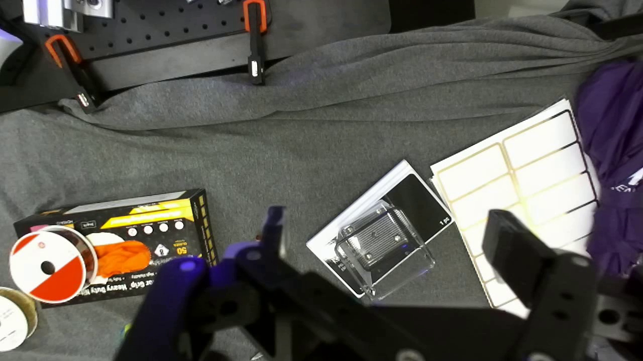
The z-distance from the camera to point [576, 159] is 556 mm.
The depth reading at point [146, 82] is 514 mm.
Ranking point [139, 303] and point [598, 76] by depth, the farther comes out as point [139, 303].
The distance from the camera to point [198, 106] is 495 mm.
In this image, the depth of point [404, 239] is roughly 568 mm.
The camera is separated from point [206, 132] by 529 mm.
